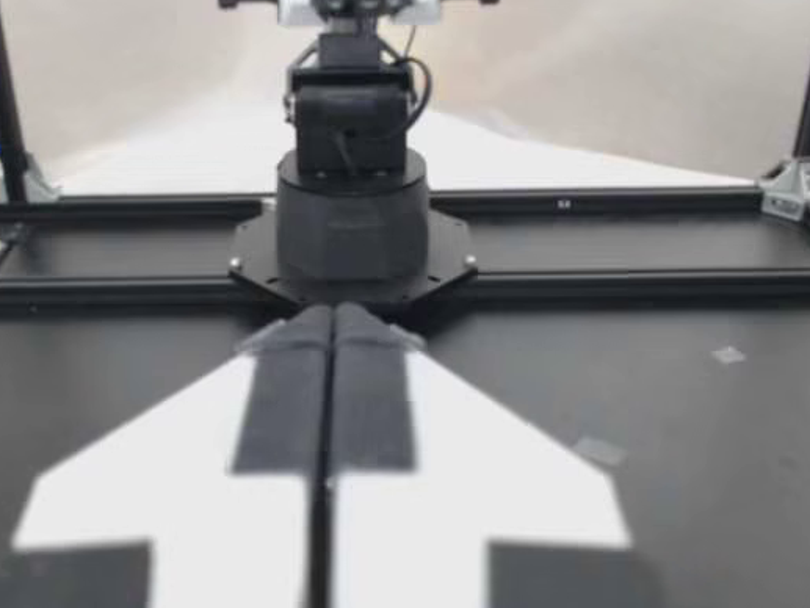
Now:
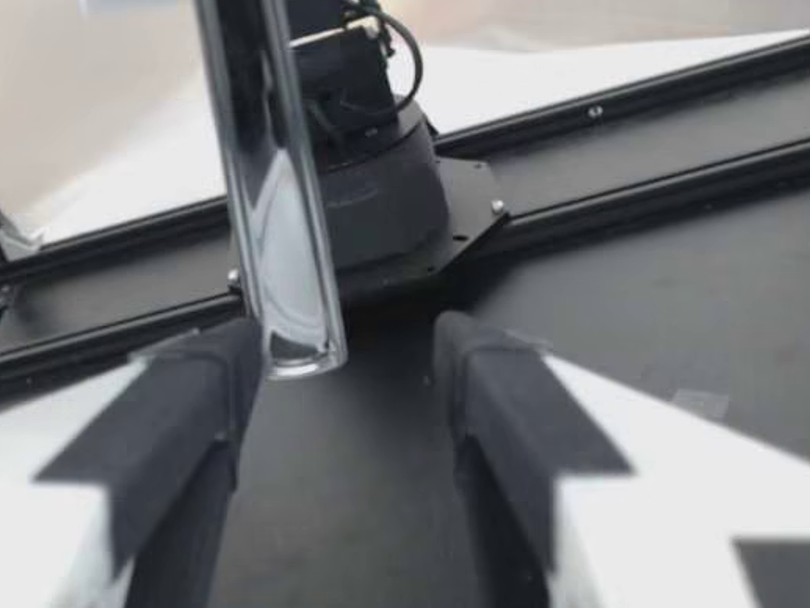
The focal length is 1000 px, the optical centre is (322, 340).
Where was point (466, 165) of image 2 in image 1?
[450, 220]
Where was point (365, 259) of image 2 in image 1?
[351, 277]
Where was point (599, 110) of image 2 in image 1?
[567, 203]
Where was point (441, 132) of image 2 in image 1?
[433, 188]
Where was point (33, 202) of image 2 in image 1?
[60, 156]
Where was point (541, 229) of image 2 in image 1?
[500, 289]
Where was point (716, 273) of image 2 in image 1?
[633, 357]
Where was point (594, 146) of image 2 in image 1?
[557, 232]
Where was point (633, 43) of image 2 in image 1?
[608, 154]
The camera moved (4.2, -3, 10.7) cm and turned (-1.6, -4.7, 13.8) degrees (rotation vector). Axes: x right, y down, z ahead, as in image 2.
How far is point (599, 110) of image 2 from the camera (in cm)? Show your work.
In image 1: (567, 203)
Lens distortion: small
Without the rotation = (567, 203) rotated by (1.6, 4.7, -13.8) degrees = (612, 105)
Parallax in x = 612 − 599 = 13 px
Pixels from centre = 612 − 322 = 290 px
Depth = (focal length × move right − pixels from centre × move ahead) ÷ parallax = (1000 × 4.2 − 290 × 10.7) ÷ 13 = (4200 − 3103) ÷ 13 = 1097 ÷ 13 = 84.4 cm
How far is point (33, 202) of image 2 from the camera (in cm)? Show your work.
In image 1: (60, 156)
Lens distortion: small
Without the rotation = (60, 156) rotated by (1.6, 4.7, -13.8) degrees = (105, 188)
Parallax in x = 105 − 33 = 72 px
Pixels from centre = 105 − 322 = -217 px
Depth = (focal length × move right − pixels from centre × move ahead) ÷ parallax = (1000 × 4.2 − (-217) × 10.7) ÷ 72 = (4200 − (-2321.9)) ÷ 72 = 6521.9 ÷ 72 = 90.6 cm
